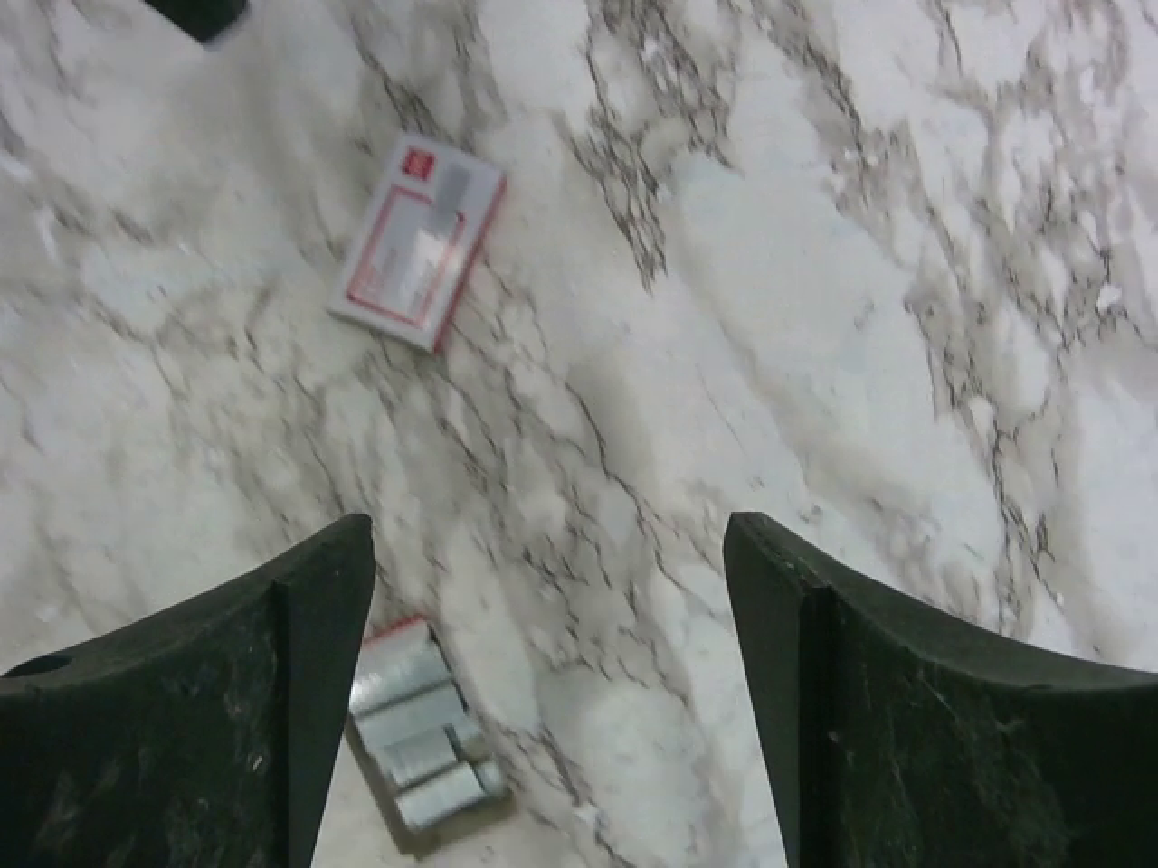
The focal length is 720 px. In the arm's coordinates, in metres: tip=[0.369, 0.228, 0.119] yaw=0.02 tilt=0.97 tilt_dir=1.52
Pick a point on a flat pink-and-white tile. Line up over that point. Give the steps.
Flat pink-and-white tile: pixel (418, 241)
Going straight down, the gripper lands at: (527, 513)
Offset right in the picture ~ -0.037 m
Offset up in the picture ~ 0.095 m
Picture right, in the arm's axes = (cos(yaw), sin(yaw)) = (cos(0.02), sin(0.02)) = (1.000, 0.020)
Picture up, in the arm's axes = (-sin(yaw), cos(yaw)) = (-0.020, 1.000)
Move = offset right * picture right + offset up * picture up = -0.037 * (1.000, 0.020) + 0.095 * (-0.020, 1.000) = (-0.039, 0.094) m
Goal = tip + move = (0.369, 0.228) + (-0.039, 0.094) = (0.330, 0.322) m
Distance to move = sqrt((-0.039)**2 + 0.094**2) = 0.102 m
Already lined up (within 0.02 m)? 0.102 >= 0.02, so no
